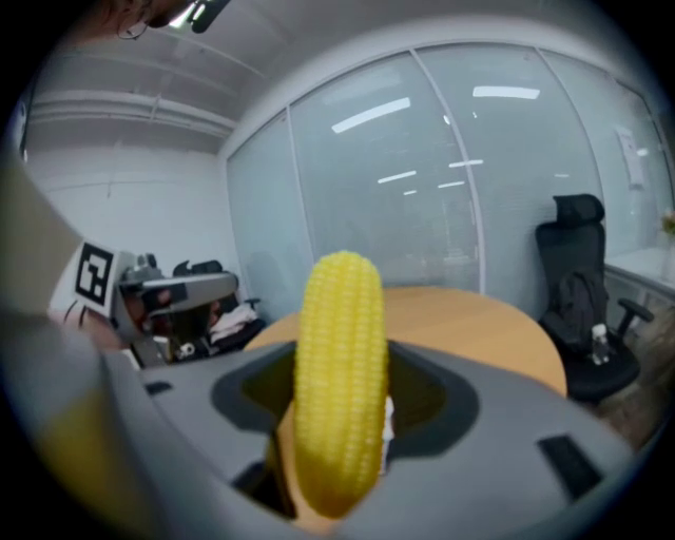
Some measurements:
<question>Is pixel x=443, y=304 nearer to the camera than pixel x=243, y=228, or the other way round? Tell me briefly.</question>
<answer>pixel x=443, y=304</answer>
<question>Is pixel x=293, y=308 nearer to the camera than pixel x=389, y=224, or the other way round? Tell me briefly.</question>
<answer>pixel x=389, y=224</answer>
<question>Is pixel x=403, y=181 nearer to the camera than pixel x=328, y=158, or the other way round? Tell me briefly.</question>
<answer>pixel x=403, y=181</answer>
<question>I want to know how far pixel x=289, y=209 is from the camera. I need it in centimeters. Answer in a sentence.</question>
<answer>The camera is 119.2cm from pixel x=289, y=209.</answer>
